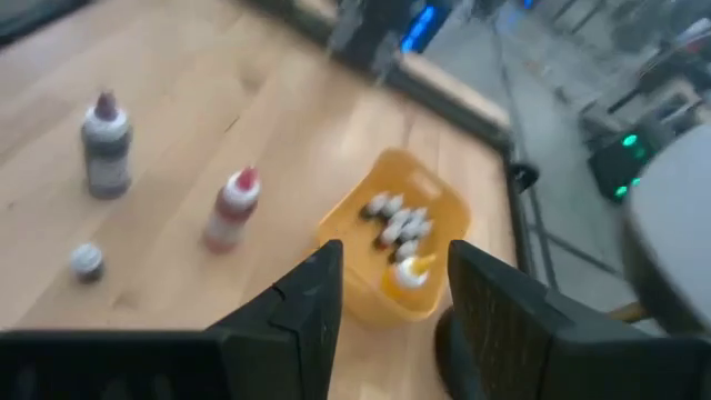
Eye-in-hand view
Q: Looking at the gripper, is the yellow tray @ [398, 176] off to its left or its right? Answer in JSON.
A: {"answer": "right"}
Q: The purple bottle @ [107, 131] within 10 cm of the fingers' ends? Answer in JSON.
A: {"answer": false}
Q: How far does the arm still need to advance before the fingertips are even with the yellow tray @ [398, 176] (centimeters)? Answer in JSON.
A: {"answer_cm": 37.2}
